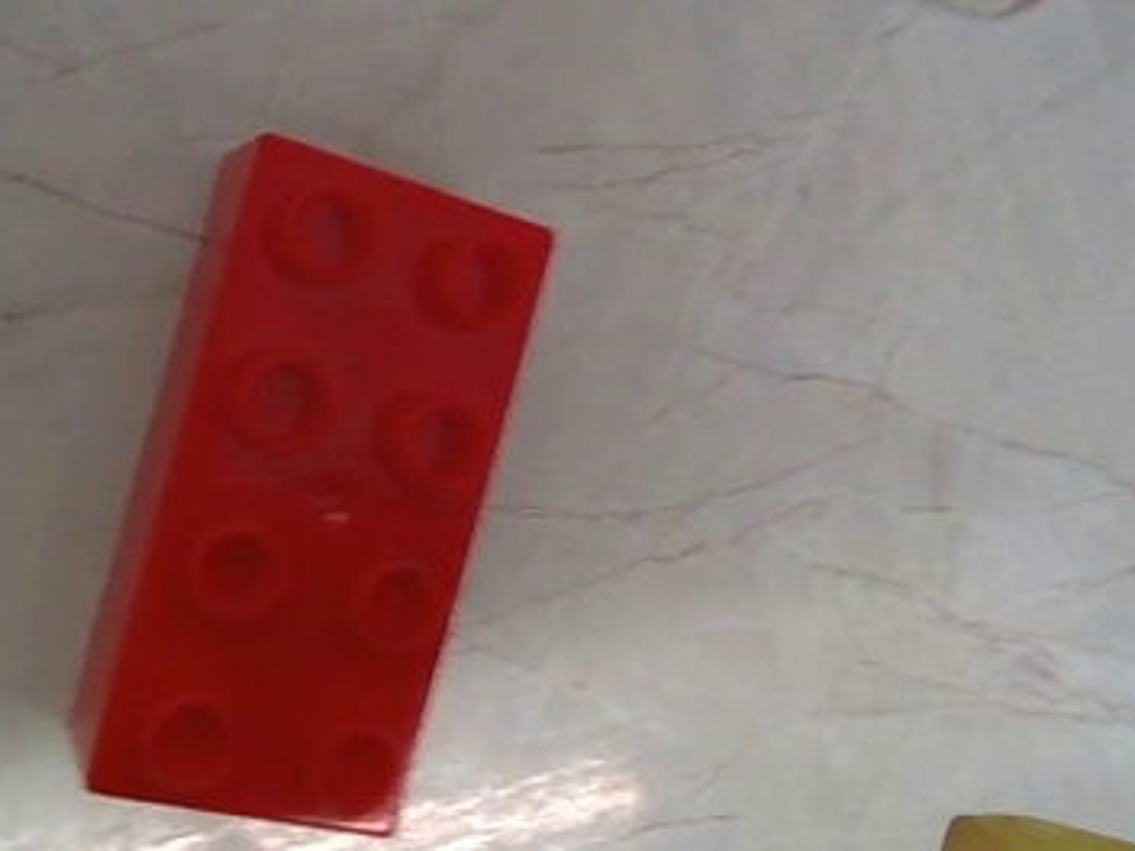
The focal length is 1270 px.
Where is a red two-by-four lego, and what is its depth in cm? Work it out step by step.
Pixel: (314, 475)
Edge pixels: (221, 810), (395, 180)
Size in pixels = sqrt((395 - 221)^2 + (810 - 180)^2) = 654 px
True size ≈ 6.2 cm
Distance = focal length * true size / size in pixels = 1270 * 6.2 / 654 = 12.0 cm
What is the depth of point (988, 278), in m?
0.170
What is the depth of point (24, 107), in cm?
12.7
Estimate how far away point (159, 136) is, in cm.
13.2
